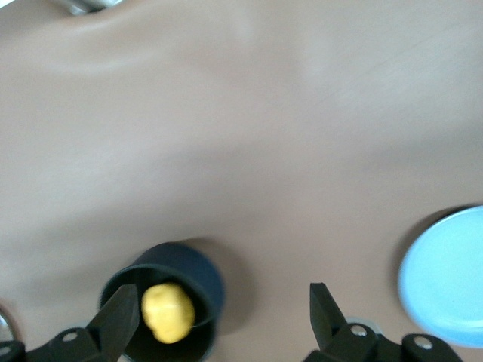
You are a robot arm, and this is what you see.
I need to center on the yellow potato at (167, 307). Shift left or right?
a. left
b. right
a.
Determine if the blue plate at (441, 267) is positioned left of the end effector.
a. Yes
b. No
b.
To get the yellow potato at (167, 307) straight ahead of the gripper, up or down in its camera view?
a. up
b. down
b.
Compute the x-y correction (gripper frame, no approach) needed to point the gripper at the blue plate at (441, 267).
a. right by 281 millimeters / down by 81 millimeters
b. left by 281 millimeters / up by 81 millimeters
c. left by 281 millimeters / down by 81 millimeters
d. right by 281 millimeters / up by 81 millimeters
a.
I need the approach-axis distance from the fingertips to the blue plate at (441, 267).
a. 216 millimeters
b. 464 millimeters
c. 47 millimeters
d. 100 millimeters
a.
